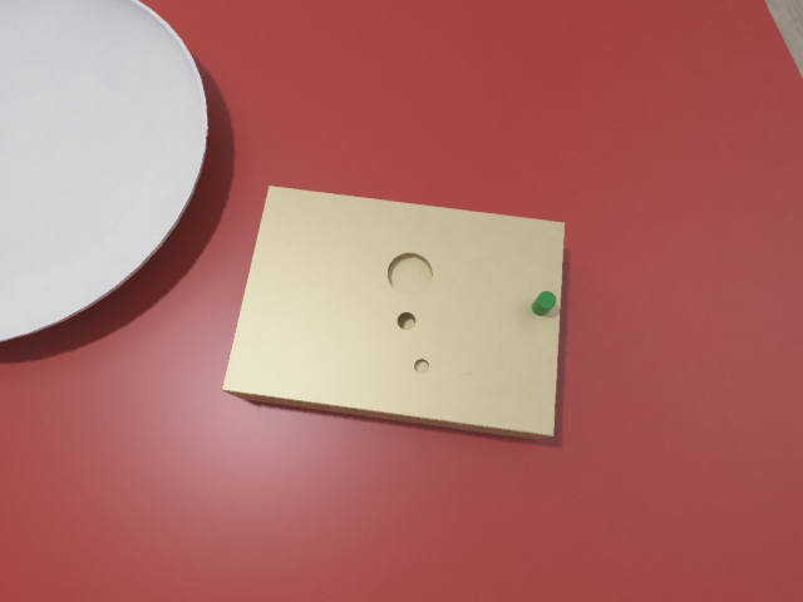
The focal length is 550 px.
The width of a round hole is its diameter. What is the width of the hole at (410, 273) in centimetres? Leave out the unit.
2.4
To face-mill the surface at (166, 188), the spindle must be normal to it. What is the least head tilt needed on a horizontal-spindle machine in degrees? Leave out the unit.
66
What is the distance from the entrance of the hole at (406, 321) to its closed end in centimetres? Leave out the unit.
1.0
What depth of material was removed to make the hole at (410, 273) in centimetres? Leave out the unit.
0.6
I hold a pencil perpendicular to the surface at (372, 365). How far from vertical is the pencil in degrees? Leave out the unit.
0
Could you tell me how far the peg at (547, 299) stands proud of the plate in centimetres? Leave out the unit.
1.3
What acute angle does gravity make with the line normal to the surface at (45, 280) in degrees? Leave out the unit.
19
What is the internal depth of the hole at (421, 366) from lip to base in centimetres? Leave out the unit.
0.5
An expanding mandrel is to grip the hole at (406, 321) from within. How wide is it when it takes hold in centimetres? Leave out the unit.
0.9
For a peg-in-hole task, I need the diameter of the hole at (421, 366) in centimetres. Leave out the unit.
0.7
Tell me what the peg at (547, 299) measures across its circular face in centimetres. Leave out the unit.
0.9
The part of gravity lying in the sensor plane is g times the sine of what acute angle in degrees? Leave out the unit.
17
